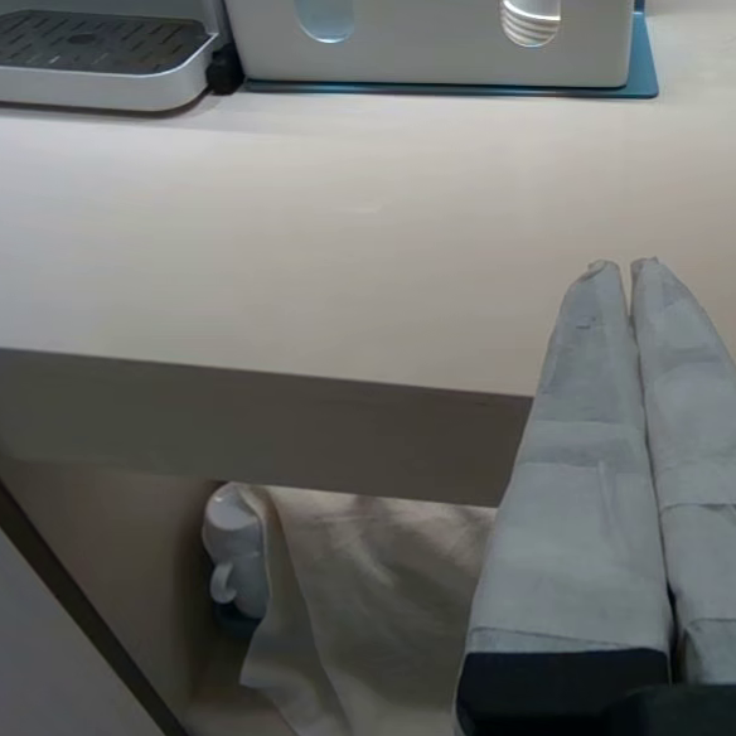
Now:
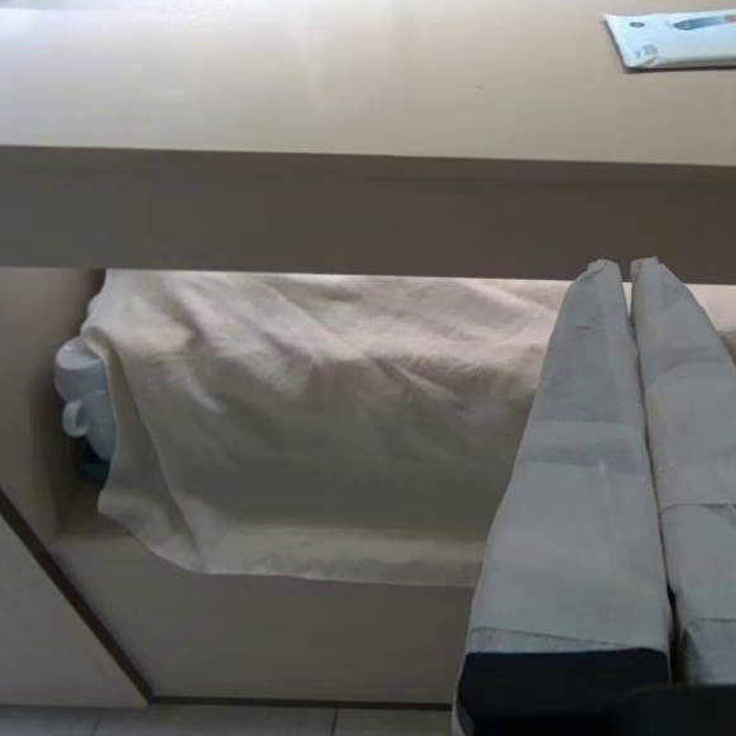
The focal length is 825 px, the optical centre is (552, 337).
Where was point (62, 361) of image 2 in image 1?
[213, 515]
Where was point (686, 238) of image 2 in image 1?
out of view
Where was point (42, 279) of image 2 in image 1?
hidden
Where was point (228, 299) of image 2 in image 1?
hidden
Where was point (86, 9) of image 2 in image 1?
[283, 133]
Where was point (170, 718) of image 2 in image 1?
out of view
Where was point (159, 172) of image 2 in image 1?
[419, 409]
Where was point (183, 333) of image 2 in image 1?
hidden
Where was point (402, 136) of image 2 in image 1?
out of view
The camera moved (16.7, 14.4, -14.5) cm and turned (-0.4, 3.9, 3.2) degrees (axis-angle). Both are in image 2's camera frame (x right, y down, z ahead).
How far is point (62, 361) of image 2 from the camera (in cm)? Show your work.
In image 1: (213, 515)
Lens distortion: small
With the camera's turn undone = (213, 515) rotated by (0.4, -3.9, -3.2) degrees = (157, 535)
Shift in y = 535 - 361 = 174 px
Pixels from centre = 535 - 337 = 198 px
Depth = (focal length * move down - pixels from centre * move ahead) / shift = (825 * 14.4 - 198 * (-14.5)) / 174 = (11880 - (-2871)) / 174 = 14751 / 174 = 84.8 cm
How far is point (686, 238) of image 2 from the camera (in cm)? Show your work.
In image 1: out of view, so can't triangulate
Depth: about 56.4 cm
